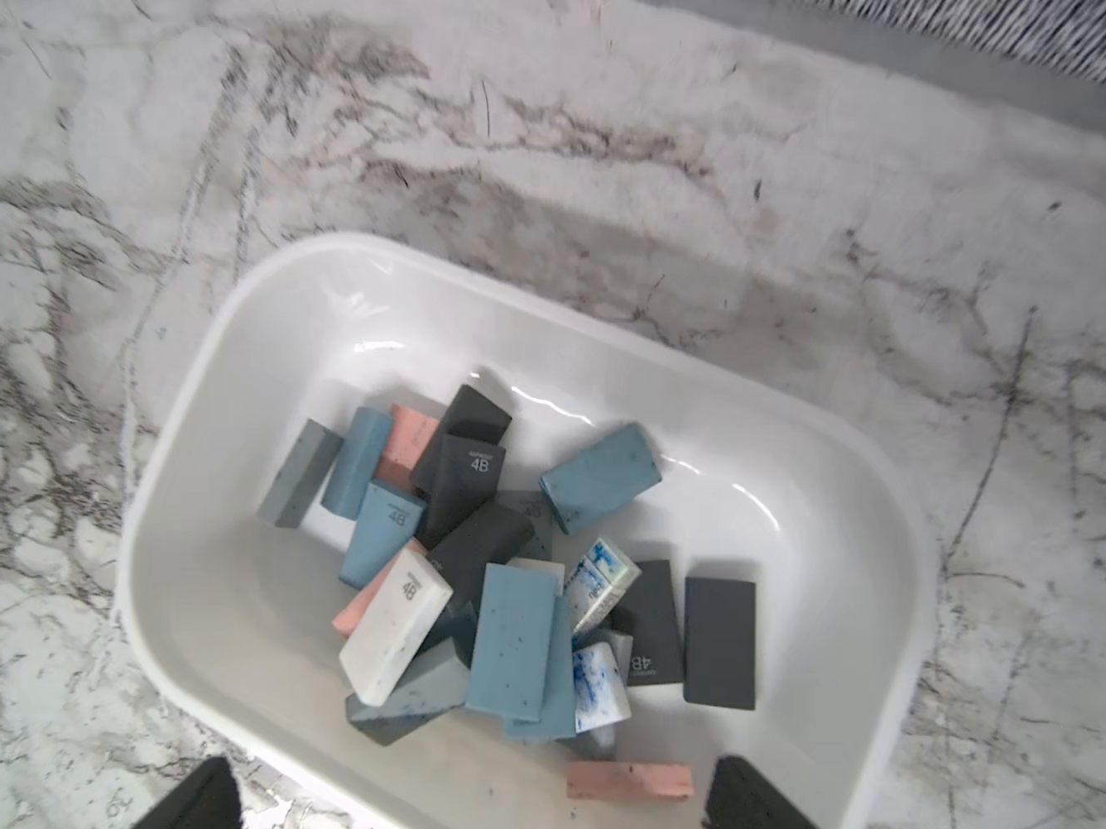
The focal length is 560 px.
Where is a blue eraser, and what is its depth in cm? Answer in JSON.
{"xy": [600, 481], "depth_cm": 22.4}
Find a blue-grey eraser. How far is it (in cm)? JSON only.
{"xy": [319, 443], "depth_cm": 23.6}
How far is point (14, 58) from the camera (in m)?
0.321
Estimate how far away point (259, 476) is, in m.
0.243
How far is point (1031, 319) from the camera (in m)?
0.226
